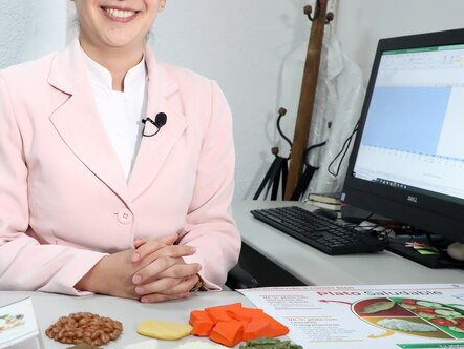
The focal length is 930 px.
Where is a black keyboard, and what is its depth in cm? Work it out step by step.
Pixel: (319, 230)
Edge pixels: (251, 210), (383, 248)
Size in pixels = sqrt((383 - 251)^2 + (248 - 210)^2) = 137 px
Real size ≈ 23.1 cm
Distance from the camera = focal length * real size / size in pixels = 930 * 23.1 / 137 = 156.8 cm
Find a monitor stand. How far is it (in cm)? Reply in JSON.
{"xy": [441, 257], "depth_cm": 144.1}
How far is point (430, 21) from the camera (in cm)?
189.3
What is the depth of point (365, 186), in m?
1.646
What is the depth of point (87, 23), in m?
1.426
